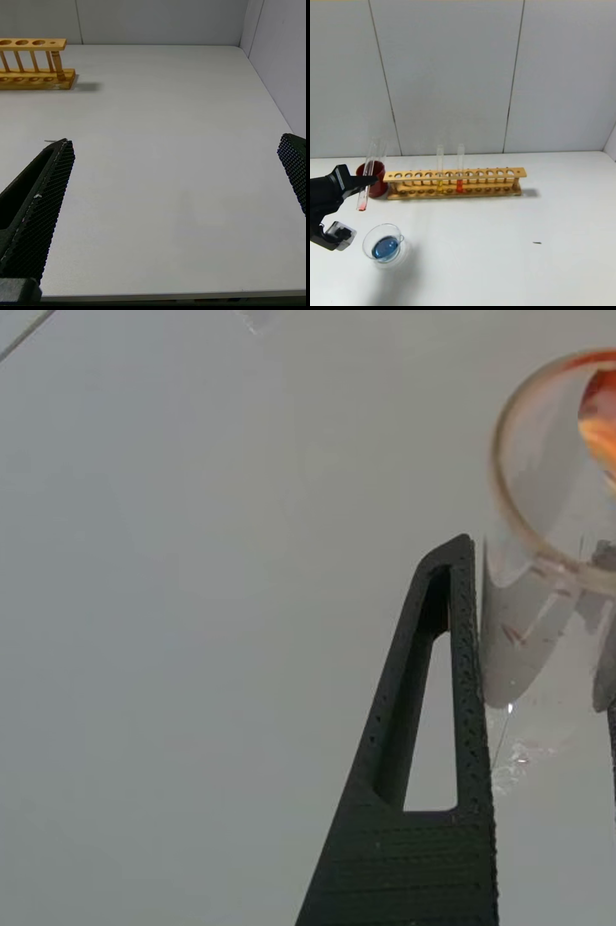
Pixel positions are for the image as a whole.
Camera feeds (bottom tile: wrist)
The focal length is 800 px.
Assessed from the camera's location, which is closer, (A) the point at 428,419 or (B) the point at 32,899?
(A) the point at 428,419

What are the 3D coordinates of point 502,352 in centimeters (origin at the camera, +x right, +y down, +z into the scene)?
(11.2, -15.4, 44.5)

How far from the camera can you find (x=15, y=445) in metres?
0.526

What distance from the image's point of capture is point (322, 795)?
457 mm

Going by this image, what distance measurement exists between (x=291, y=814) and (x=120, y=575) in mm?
173

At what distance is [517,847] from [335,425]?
0.261 meters

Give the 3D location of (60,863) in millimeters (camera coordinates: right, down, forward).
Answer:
(-137, 140, 497)

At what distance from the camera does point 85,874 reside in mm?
493

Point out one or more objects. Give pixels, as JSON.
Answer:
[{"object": "tube", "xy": [573, 628]}]

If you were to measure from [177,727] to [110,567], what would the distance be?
0.103 metres

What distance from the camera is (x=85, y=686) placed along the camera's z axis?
0.502 m

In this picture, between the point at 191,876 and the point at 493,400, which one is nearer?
the point at 493,400

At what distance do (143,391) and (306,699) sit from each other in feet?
0.694

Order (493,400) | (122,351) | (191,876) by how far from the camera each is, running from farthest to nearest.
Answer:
(122,351) → (191,876) → (493,400)

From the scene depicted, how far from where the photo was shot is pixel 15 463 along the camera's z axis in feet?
1.724

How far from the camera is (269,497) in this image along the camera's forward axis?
478mm

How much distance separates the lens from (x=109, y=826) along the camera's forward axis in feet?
1.610

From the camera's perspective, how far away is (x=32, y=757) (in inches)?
19.97
